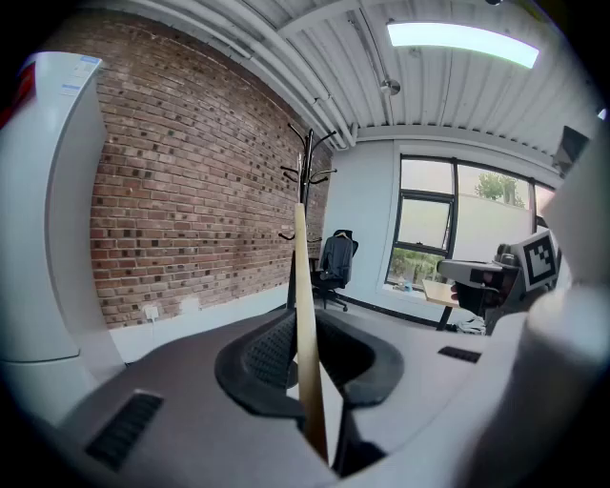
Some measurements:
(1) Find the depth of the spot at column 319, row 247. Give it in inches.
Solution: It's roughly 100.3 inches from the lens.
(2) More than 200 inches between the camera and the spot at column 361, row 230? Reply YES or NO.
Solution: NO
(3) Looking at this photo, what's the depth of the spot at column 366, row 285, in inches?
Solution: I'd say 83.9 inches.
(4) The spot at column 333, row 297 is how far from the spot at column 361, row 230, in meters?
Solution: My estimate is 1.148 meters.
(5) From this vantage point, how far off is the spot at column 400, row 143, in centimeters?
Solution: Close to 179.7 centimeters.
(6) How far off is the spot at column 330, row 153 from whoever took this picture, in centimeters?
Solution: 231.6 centimeters from the camera.
